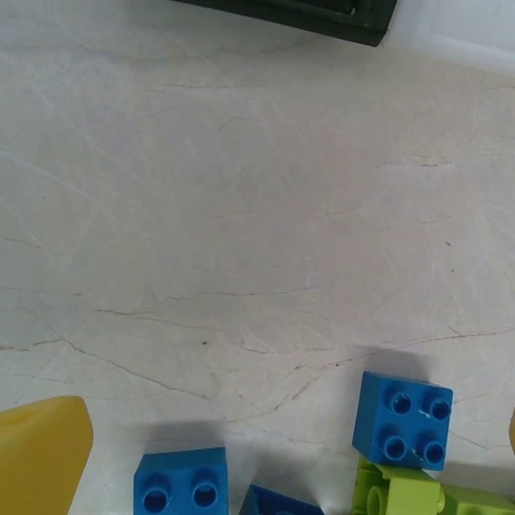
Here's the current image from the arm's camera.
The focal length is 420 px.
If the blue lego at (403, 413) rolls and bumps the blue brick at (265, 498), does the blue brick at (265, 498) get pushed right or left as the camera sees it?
left

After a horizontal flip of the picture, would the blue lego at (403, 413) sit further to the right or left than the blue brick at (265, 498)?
left

